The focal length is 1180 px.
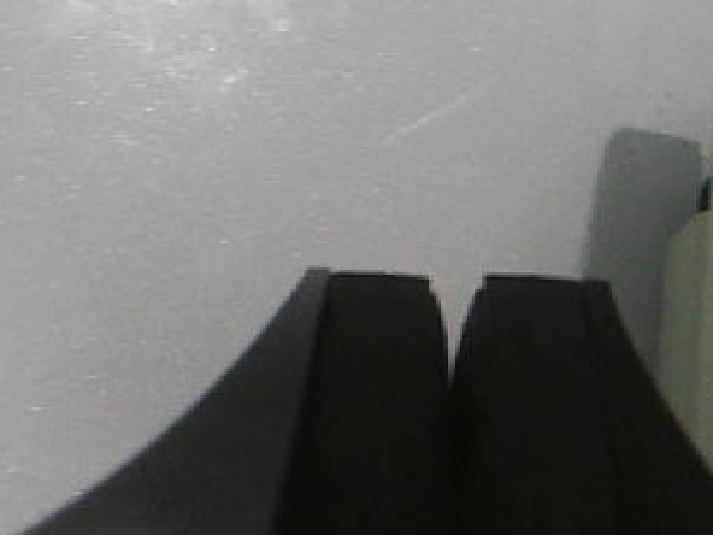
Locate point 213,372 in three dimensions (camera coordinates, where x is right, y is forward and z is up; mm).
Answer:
(-38, 326, -27)

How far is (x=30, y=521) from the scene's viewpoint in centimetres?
31.0

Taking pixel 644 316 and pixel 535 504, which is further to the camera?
pixel 644 316

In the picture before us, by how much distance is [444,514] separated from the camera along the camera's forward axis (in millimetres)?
85

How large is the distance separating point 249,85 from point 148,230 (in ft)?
0.166

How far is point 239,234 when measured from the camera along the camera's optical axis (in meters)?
0.334

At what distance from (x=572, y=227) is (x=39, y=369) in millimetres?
154

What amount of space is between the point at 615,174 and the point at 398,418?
280 mm

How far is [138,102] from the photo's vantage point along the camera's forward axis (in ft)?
1.098

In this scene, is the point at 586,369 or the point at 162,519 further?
the point at 586,369

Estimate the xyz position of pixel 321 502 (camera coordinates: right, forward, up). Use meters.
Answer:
(-0.002, 0.086, -0.016)

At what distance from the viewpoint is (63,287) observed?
0.322 meters

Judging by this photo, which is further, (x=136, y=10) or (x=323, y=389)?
(x=136, y=10)

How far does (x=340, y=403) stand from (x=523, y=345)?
1.8cm

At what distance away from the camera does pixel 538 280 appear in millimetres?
115

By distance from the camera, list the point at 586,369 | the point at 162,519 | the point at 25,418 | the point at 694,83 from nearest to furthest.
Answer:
the point at 162,519 → the point at 586,369 → the point at 25,418 → the point at 694,83

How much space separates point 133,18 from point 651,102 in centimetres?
16.2

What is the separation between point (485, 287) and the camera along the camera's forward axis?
0.115 metres

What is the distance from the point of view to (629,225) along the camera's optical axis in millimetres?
360

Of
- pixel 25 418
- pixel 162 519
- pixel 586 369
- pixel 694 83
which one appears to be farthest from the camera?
pixel 694 83

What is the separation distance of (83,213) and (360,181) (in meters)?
0.077

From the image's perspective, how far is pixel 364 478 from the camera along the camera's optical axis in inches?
3.48

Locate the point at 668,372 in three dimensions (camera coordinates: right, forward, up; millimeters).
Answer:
(87, 330, -29)
